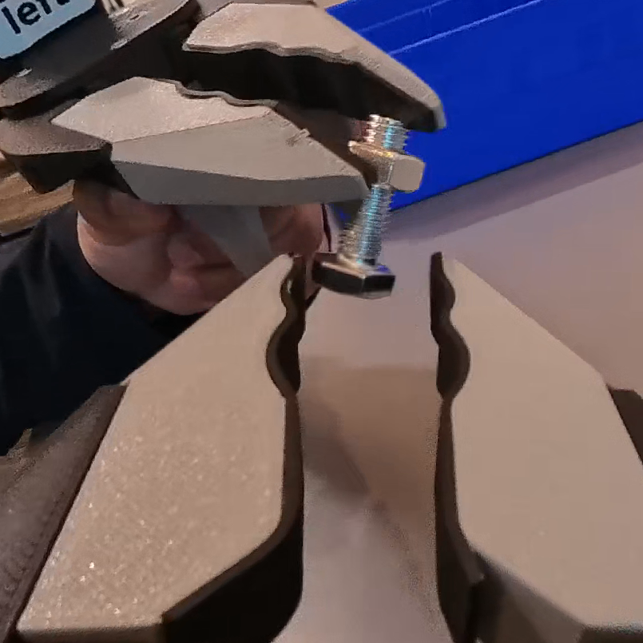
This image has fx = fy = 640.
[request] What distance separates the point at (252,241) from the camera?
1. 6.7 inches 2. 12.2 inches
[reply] 1.
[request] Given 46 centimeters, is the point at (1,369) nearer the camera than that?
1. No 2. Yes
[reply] 2.
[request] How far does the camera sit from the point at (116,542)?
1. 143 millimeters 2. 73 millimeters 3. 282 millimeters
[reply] 2.
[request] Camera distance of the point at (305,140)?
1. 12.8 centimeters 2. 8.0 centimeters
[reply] 1.
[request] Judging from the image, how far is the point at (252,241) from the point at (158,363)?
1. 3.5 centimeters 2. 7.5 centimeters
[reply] 2.
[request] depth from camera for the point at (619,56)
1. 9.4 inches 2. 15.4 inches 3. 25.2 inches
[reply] 2.
